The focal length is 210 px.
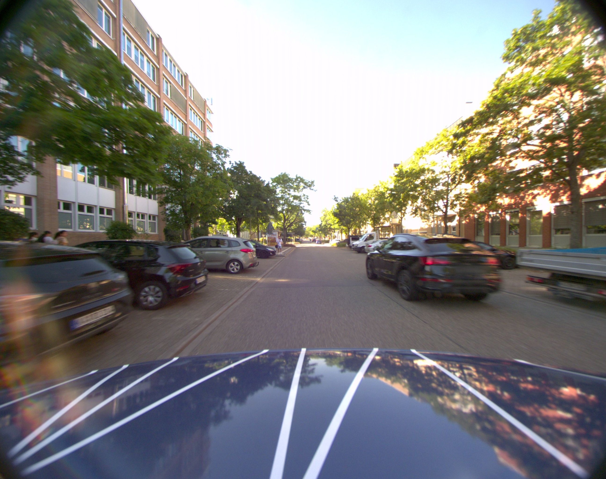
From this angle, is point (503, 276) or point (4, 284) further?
point (503, 276)

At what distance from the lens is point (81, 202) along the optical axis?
16207 mm

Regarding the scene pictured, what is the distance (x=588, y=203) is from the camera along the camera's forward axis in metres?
13.7

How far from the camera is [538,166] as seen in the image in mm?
13602

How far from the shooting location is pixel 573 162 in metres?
10.9

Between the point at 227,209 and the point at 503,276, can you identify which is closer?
the point at 503,276

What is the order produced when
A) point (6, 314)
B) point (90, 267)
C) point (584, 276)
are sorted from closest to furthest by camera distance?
1. point (6, 314)
2. point (90, 267)
3. point (584, 276)

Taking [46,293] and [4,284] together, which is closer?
[4,284]

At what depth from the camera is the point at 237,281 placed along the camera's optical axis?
8389 mm

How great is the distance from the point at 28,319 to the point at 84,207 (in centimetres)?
2083

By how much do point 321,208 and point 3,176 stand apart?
71.7m

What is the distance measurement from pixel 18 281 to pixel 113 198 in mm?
22143

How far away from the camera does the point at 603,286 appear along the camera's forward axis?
4.62 m

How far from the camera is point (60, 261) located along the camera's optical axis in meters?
2.82

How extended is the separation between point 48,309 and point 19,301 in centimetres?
22

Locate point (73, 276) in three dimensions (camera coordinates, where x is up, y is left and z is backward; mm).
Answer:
(-434, 2861, -2641)

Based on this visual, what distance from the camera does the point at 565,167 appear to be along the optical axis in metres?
12.9

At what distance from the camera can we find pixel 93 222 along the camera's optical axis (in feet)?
56.8

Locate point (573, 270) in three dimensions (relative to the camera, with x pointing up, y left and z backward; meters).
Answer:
(-0.61, -5.72, -4.53)

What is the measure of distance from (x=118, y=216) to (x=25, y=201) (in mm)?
5284

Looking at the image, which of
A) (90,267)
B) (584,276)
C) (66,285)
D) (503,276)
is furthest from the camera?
(584,276)

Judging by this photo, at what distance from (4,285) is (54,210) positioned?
18.3m

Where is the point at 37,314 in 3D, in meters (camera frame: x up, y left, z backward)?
(-0.72, 2.63, -2.10)
